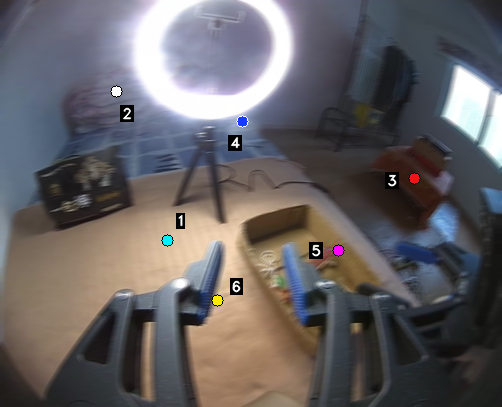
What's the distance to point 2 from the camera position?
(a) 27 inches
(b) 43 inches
(a) 27 inches

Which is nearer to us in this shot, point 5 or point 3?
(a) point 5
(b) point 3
(a) point 5

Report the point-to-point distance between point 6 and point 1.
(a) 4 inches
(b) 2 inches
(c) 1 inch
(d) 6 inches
(d) 6 inches

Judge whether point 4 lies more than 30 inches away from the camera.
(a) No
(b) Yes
(b) Yes

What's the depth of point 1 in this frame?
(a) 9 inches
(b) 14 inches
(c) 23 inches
(b) 14 inches

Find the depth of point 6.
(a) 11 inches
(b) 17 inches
(a) 11 inches

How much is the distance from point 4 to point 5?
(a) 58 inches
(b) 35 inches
(b) 35 inches

